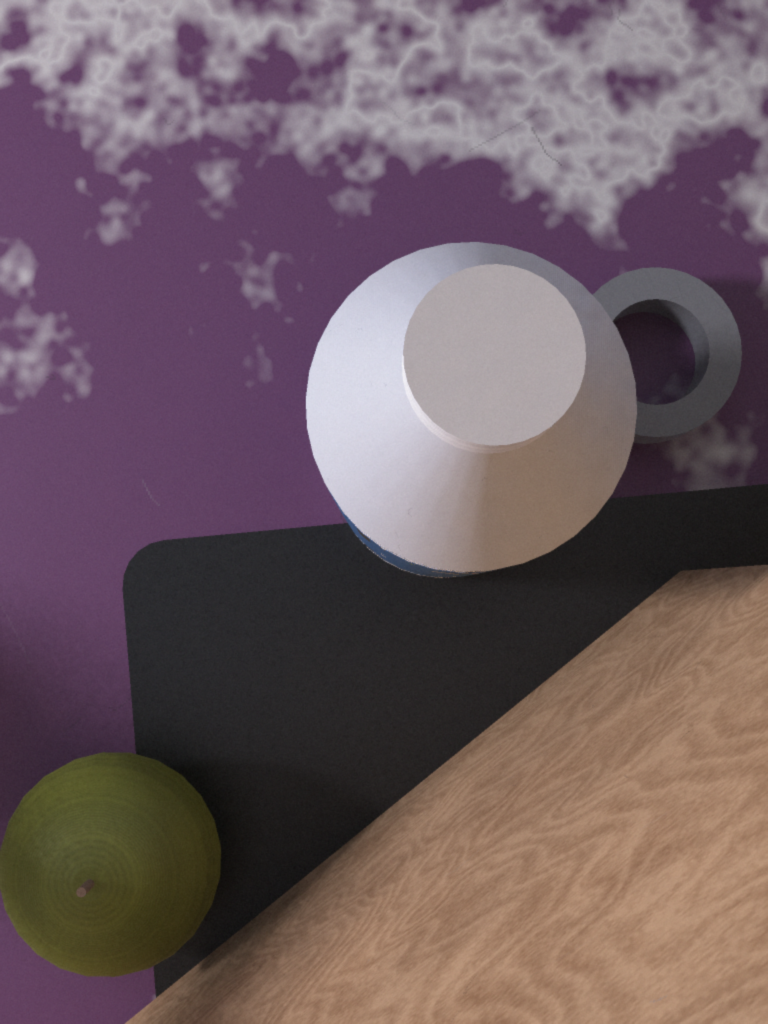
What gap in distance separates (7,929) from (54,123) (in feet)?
0.825

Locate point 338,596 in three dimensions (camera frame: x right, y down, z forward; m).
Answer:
(-0.014, 0.026, 0.424)

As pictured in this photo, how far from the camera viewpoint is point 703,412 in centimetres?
40.9

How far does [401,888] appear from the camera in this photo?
29.8 cm

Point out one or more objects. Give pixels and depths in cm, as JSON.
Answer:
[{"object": "bottle", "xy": [475, 396], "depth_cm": 22.4}]

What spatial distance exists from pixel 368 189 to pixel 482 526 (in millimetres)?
196

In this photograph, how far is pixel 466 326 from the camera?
0.224m

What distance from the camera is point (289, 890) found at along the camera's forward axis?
417 millimetres

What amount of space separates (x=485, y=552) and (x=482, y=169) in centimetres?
19.4

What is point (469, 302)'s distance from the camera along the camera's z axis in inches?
8.85

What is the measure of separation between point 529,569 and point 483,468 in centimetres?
17.8

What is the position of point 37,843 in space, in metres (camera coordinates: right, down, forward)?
(-0.093, 0.089, 0.368)

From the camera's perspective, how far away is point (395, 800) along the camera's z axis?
0.420m

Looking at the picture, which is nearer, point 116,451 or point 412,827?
point 412,827

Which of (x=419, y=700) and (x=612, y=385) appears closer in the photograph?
(x=612, y=385)

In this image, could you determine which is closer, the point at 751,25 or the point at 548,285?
the point at 548,285

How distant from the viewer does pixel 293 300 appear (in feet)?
1.412

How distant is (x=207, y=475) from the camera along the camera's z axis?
42.7 centimetres
